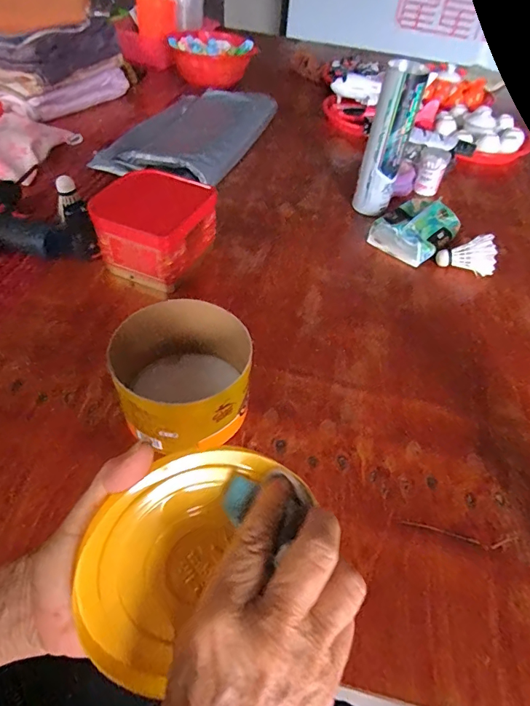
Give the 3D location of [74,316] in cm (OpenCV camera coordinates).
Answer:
(-25.6, -5.0, 58.4)

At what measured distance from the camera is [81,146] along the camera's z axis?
2.978ft

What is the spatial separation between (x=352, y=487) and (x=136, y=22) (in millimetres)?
1383

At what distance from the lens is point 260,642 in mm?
183

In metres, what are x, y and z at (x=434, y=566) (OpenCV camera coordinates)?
(0.157, 0.198, 0.402)

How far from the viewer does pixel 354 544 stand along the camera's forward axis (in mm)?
405

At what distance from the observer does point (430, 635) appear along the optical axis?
0.37 meters

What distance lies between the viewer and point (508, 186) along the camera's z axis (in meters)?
0.92

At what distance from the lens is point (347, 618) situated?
0.20m

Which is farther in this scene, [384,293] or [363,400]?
[384,293]

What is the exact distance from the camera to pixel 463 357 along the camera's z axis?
57.1cm

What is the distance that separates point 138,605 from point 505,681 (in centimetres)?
30.7

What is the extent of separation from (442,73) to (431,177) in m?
0.57

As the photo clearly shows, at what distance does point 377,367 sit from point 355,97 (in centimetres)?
79.4

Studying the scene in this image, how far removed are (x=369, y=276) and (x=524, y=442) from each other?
0.32 m

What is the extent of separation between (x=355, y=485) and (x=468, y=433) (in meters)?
0.15

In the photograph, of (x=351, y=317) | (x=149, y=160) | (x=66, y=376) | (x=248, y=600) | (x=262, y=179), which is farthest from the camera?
(x=262, y=179)

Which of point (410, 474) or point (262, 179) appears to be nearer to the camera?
point (410, 474)

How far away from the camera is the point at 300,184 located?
2.842 ft

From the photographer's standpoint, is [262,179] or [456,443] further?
[262,179]

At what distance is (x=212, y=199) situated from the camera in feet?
2.04

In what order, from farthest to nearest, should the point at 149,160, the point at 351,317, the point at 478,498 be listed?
1. the point at 149,160
2. the point at 351,317
3. the point at 478,498

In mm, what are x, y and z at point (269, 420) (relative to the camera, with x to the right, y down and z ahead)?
(5, 76, 492)
